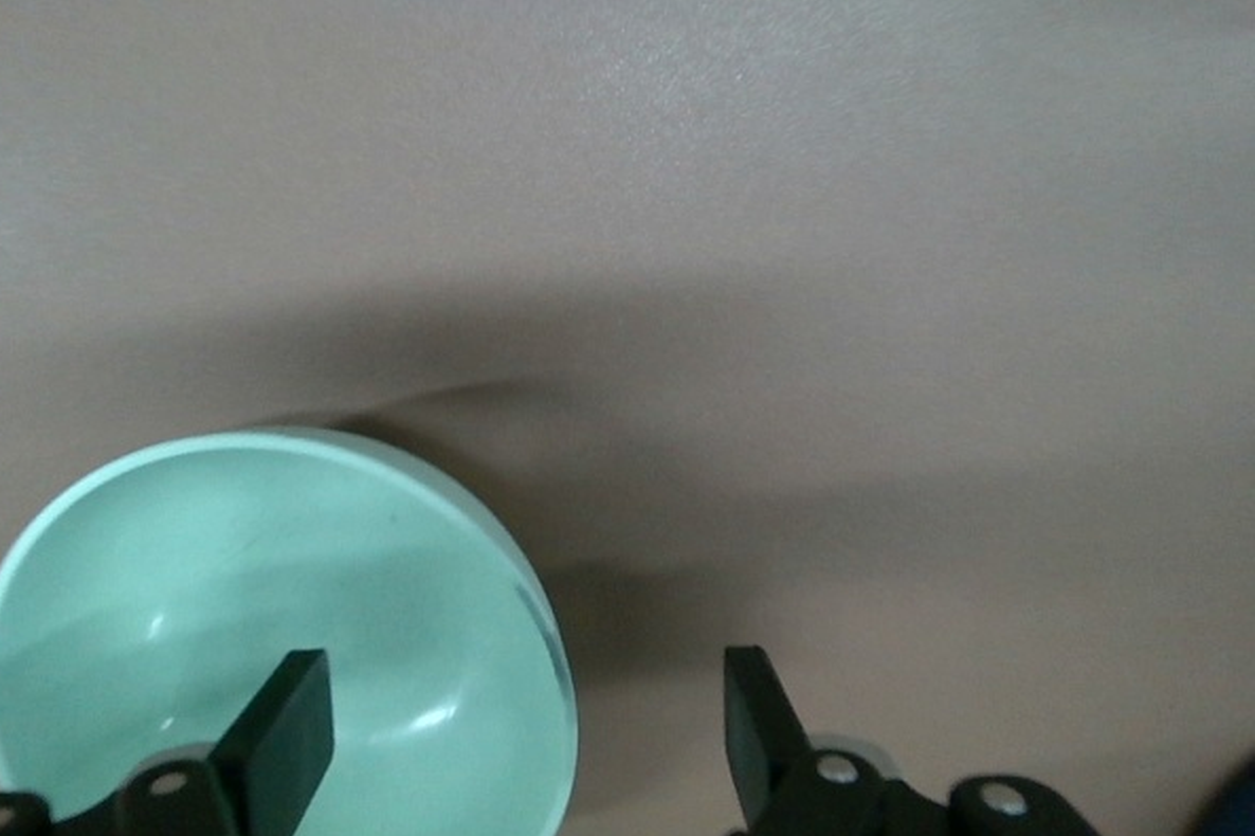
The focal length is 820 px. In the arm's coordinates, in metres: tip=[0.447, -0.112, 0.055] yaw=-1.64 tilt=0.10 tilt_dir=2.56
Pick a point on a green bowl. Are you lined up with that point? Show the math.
Green bowl: at (147, 602)
Where the gripper would land: (539, 617)
Error right in the picture: about -0.106 m
Error up in the picture: about -0.009 m
Picture right, in the arm's axes = (cos(yaw), sin(yaw)) = (cos(-1.64), sin(-1.64)) = (-0.069, -0.998)
Picture up, in the arm's axes = (-sin(yaw), cos(yaw)) = (0.998, -0.069)
Move = error right * picture right + error up * picture up = -0.106 * (-0.069, -0.998) + (-0.009) * (0.998, -0.069) = (-0.002, 0.106) m
Goal = tip + move = (0.447, -0.112) + (-0.002, 0.106) = (0.445, -0.006) m
Length of the move = sqrt((-0.002)^2 + 0.106^2) = 0.106 m
Lined up (within 0.02 m)? 0.106 >= 0.02, so no
